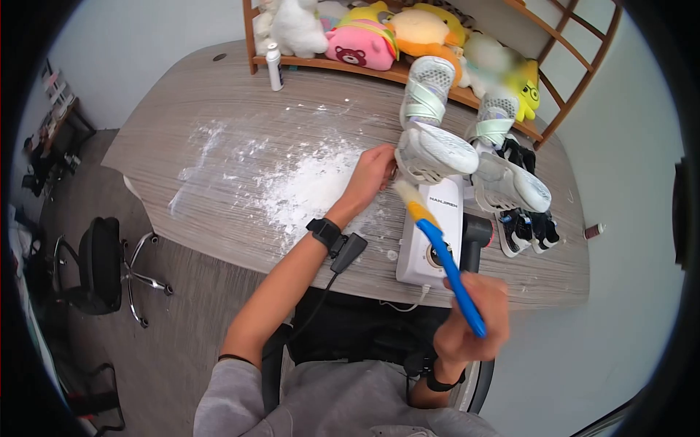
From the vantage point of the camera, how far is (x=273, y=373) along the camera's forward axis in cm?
37.3

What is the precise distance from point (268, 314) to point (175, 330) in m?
1.19

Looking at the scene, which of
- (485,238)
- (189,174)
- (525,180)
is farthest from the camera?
(189,174)

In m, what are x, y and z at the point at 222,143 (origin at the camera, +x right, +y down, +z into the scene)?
(-0.303, -0.168, 0.447)

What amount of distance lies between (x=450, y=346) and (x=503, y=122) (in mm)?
368

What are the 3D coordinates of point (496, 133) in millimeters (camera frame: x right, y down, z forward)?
(262, -145, 320)

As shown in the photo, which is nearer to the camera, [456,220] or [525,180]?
[525,180]

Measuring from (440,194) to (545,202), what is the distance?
0.629ft

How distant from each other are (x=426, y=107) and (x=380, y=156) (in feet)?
0.38

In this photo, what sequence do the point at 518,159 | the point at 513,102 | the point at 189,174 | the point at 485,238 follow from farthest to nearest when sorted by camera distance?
the point at 518,159
the point at 189,174
the point at 485,238
the point at 513,102

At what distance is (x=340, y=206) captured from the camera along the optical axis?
1.153 ft

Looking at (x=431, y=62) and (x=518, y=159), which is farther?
(x=518, y=159)

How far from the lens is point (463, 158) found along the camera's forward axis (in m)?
0.18

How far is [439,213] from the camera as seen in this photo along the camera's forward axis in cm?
35.3

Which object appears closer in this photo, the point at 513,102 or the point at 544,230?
the point at 513,102

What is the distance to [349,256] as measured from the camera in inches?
13.68

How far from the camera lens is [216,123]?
0.47 m

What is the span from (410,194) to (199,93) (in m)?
0.73

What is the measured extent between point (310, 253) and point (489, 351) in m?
0.27

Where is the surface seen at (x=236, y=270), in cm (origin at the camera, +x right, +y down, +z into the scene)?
(-61.2, 30.2, 106.1)

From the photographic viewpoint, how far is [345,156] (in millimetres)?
458

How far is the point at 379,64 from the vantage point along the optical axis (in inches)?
18.54

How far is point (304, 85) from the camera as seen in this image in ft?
1.76
